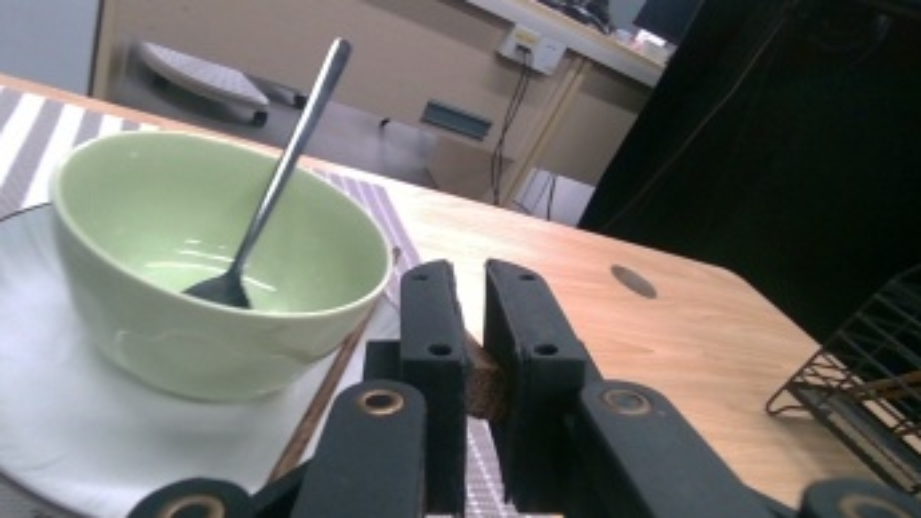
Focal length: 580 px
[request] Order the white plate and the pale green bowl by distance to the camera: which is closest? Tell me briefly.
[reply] Closer: the white plate
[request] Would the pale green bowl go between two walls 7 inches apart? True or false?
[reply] True.
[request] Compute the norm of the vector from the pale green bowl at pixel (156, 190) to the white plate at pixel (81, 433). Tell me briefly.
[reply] Looks like 3.9 inches.
